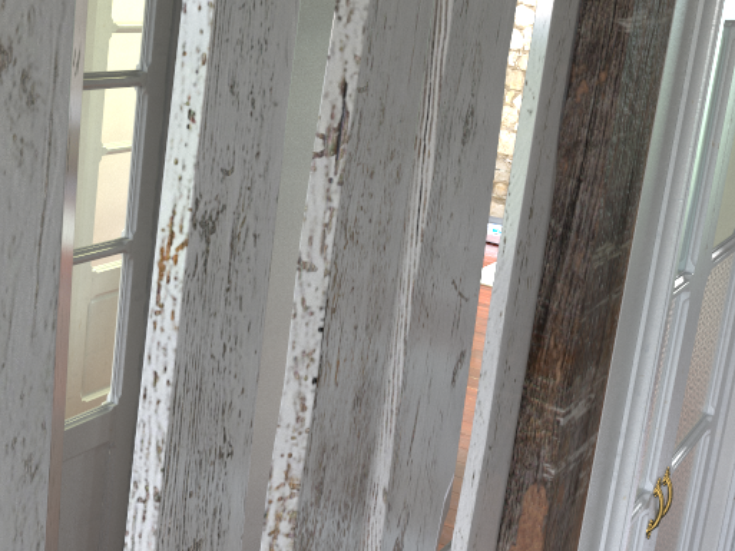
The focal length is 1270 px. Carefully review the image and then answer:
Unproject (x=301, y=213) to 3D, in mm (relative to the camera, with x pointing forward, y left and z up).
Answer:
(3871, 201, 189)

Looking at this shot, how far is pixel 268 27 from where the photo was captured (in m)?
0.79

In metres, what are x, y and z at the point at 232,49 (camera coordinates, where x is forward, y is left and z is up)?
(0.76, 0.08, 0.14)

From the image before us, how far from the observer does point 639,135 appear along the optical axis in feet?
4.89

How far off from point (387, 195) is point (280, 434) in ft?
0.67

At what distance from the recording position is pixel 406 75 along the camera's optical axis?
985 millimetres

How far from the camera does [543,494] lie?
150cm

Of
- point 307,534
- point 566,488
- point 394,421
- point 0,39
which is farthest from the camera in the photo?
point 566,488

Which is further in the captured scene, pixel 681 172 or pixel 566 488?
pixel 681 172

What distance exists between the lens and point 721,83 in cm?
213

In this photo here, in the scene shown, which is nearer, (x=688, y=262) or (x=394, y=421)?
(x=394, y=421)

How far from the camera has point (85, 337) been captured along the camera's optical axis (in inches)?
184

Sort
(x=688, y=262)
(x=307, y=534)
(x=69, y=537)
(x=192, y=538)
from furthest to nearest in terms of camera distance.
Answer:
(x=69, y=537) → (x=688, y=262) → (x=307, y=534) → (x=192, y=538)

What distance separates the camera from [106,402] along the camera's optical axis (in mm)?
3403

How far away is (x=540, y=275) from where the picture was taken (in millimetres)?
1419

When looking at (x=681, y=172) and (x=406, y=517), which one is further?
(x=681, y=172)

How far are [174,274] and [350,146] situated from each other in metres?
0.21

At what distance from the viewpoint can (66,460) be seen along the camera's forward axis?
3285 millimetres

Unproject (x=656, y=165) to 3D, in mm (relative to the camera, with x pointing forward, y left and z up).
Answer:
(1599, -366, 140)

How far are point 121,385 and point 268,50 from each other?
2713mm

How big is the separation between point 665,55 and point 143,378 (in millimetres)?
940

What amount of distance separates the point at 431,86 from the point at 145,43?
7.37 feet

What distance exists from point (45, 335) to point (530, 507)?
946 mm
